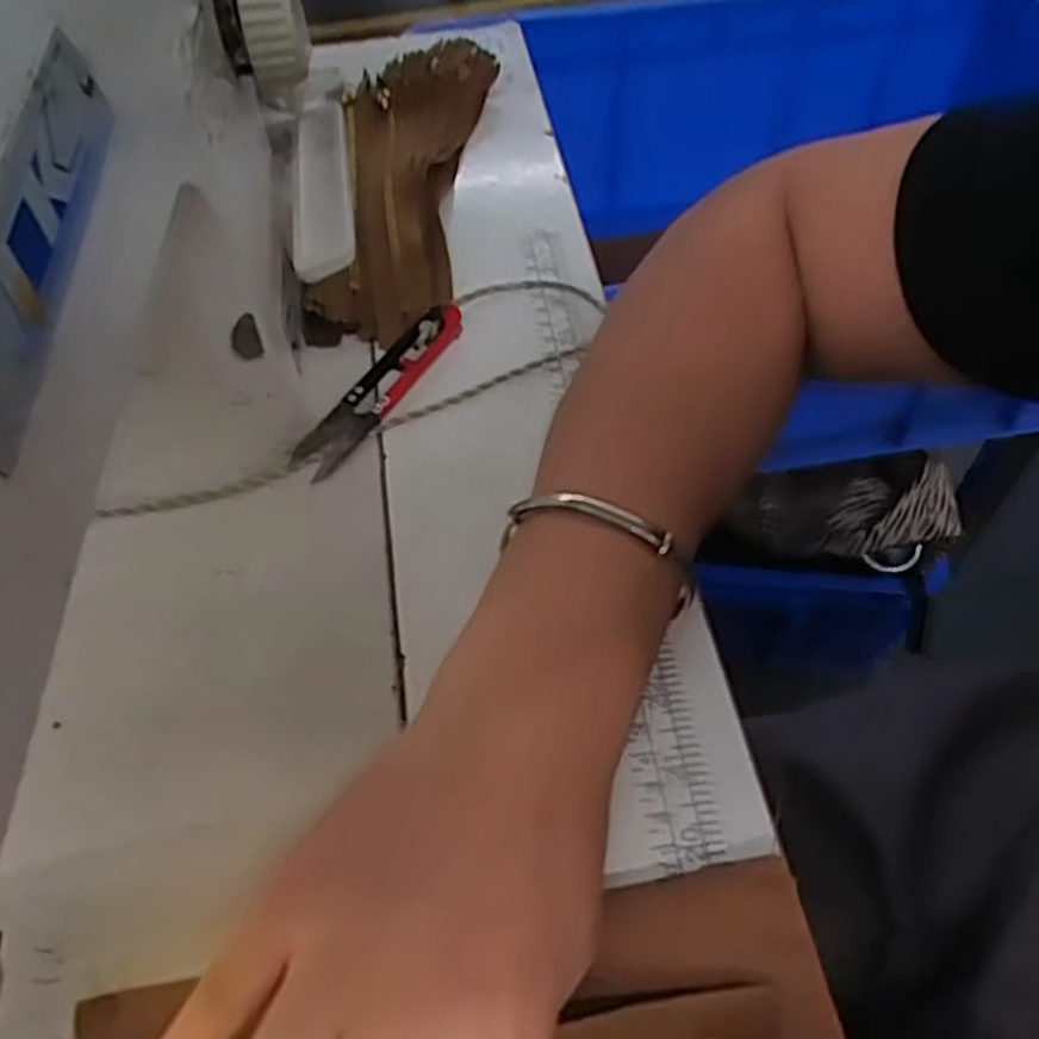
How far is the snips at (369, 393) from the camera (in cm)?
38.3
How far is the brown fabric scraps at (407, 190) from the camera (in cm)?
45.6
